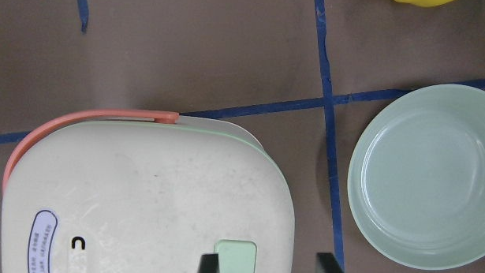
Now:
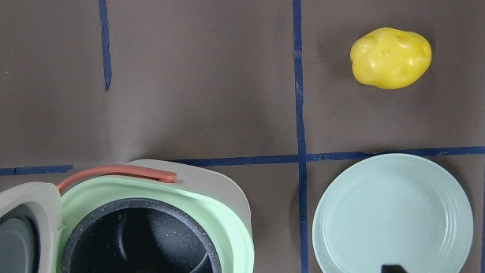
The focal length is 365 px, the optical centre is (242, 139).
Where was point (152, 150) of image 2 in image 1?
[145, 104]
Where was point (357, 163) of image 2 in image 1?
[396, 101]
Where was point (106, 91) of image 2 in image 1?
[82, 33]
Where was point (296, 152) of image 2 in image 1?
[320, 95]
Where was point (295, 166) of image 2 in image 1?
[320, 112]
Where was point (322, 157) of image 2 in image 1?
[352, 98]
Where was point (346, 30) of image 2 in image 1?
out of view
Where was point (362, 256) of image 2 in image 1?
[405, 212]
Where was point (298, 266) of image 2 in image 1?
[330, 231]
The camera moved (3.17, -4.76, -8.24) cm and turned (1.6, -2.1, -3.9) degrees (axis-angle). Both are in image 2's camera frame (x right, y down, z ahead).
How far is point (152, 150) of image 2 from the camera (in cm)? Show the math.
Match in image 1: (145, 104)
Lens distortion: small
With the camera's turn undone = (145, 104) rotated by (-1.6, 2.1, 3.9) degrees = (162, 109)
Shift in y = 109 − 150 = -41 px
Pixels from centre = 109 − 139 = -30 px
Depth = (focal length × move down − pixels from centre × move ahead) / shift = (365 × (-4.76) − (-30) × (-8.24)) / (-41) = (-1737.4 − 247.2) / (-41) = -1984.6 / (-41) = 48.4 cm
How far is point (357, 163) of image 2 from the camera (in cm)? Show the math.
Match in image 1: (396, 101)
Lens distortion: small
With the camera's turn undone = (396, 101) rotated by (-1.6, 2.1, 3.9) degrees = (414, 122)
Shift in x = 414 − 357 = 57 px
Pixels from centre = 414 − 242 = 172 px
Depth = (focal length × move right − pixels from centre × move ahead) / shift = (365 × 3.17 − 172 × (-8.24)) / 57 = (1157.05 − (-1417.28)) / 57 = 2574.33 / 57 = 45.2 cm
